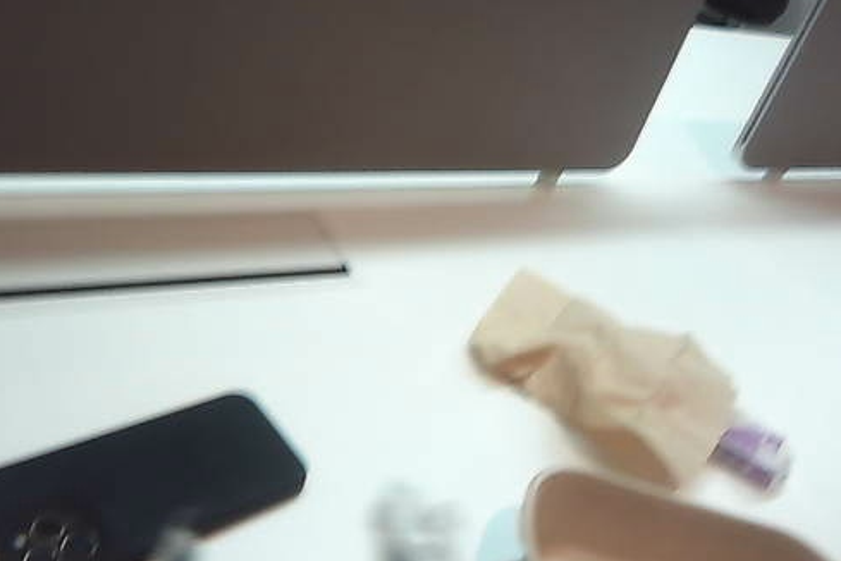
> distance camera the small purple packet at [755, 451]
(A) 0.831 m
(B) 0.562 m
B
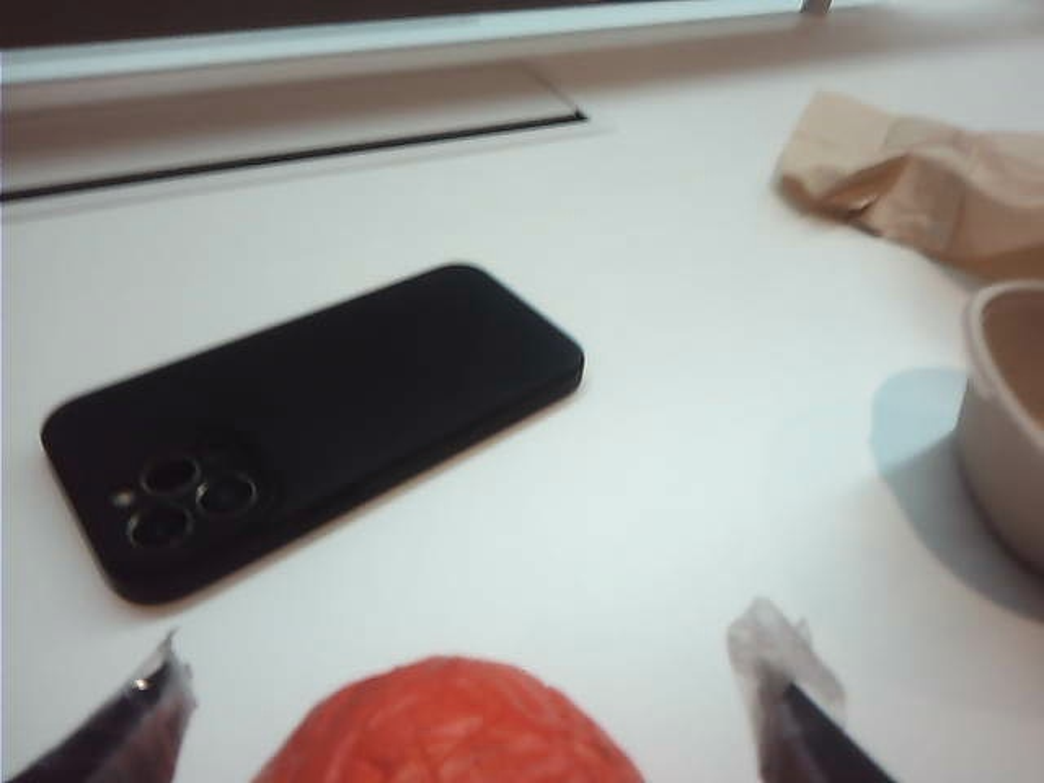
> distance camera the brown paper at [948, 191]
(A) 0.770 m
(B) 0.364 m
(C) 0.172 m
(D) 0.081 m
B
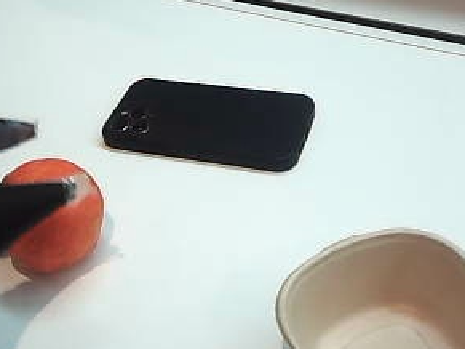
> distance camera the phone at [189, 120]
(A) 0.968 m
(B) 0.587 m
B
